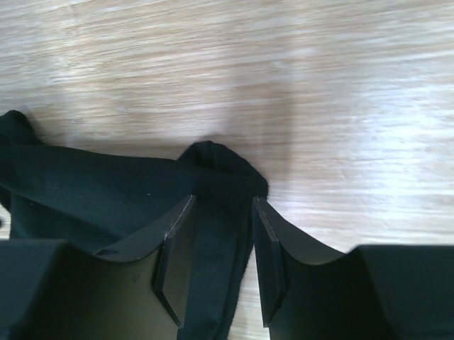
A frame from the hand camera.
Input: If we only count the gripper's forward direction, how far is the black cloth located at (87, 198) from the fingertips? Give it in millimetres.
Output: 13 mm
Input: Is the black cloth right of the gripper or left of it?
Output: left
